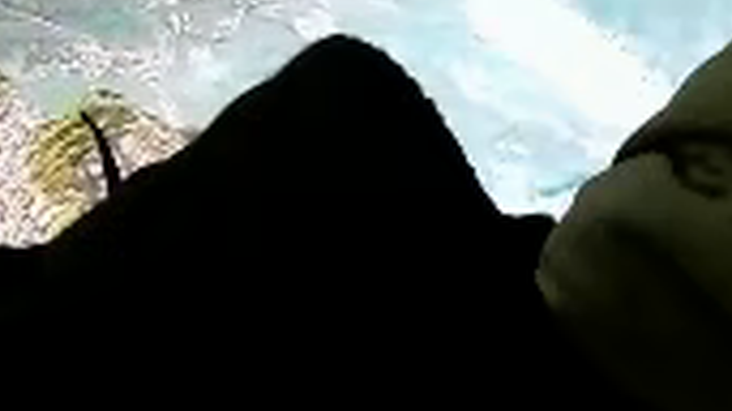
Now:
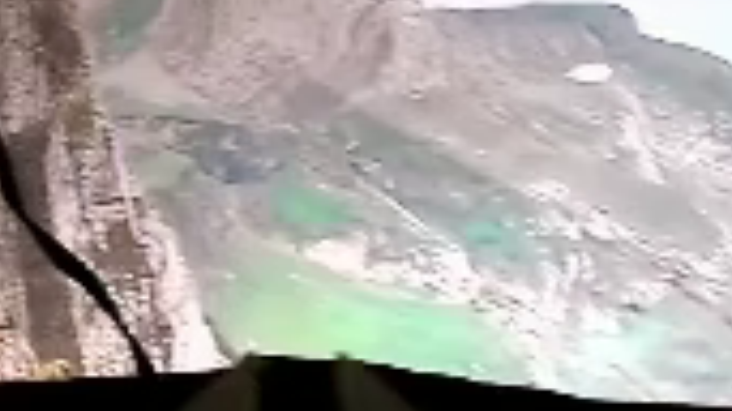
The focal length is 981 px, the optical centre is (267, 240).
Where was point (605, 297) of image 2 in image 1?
[203, 37]
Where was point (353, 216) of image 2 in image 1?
[10, 39]
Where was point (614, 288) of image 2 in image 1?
[208, 29]
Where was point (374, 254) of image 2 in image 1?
[30, 61]
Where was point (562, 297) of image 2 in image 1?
[172, 47]
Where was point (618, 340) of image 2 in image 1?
[215, 64]
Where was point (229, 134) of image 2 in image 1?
out of view
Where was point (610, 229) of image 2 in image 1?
out of view
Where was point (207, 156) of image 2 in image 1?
out of view
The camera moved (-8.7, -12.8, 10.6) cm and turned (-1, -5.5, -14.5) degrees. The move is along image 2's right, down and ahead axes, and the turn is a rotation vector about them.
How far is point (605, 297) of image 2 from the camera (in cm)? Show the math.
Same point in image 1: (203, 37)
Lens distortion: small
Without the rotation = (203, 37) rotated by (1, 5.5, 14.5) degrees = (351, 21)
Disparity in y = 21 - 297 = -276 px
Pixels from centre = 21 - 240 = -219 px
Depth = (focal length * move down - pixels from centre * move ahead) / disparity = (981 * (-12.8) - (-219) * 10.6) / (-276) = (-12556.8 - (-2321.4)) / (-276) = -10235.4 / (-276) = 37.1 cm
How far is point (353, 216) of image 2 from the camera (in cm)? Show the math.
Same point in image 1: (10, 39)
Lens distortion: small
Without the rotation = (10, 39) rotated by (1, 5.5, 14.5) degrees = (166, -21)
Disparity in y = -21 - 216 = -237 px
Pixels from centre = -21 - 240 = -261 px
Depth = (focal length * move down - pixels from centre * move ahead) / disparity = (981 * (-12.8) - (-261) * 10.6) / (-237) = (-12556.8 - (-2766.6)) / (-237) = -9790.2 / (-237) = 41.3 cm
